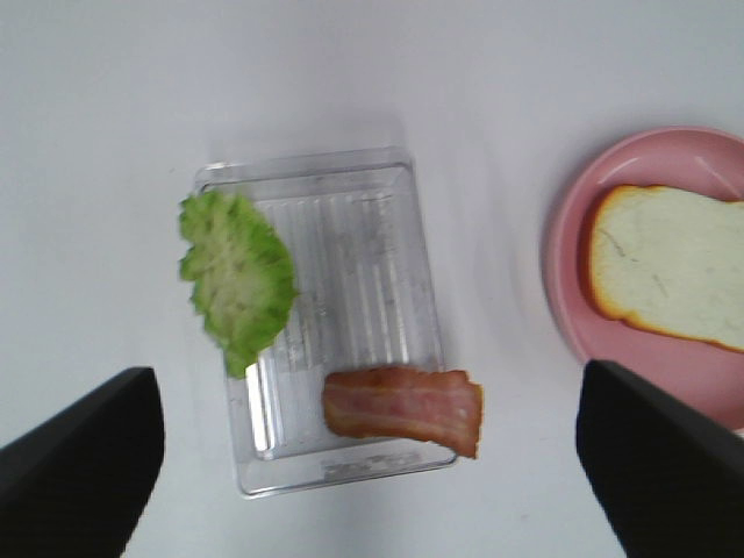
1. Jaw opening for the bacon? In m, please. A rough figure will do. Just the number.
0.05
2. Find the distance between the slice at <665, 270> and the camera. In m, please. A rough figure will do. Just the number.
0.39
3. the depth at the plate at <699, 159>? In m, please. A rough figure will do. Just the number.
0.42
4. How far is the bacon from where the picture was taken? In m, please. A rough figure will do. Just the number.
0.38
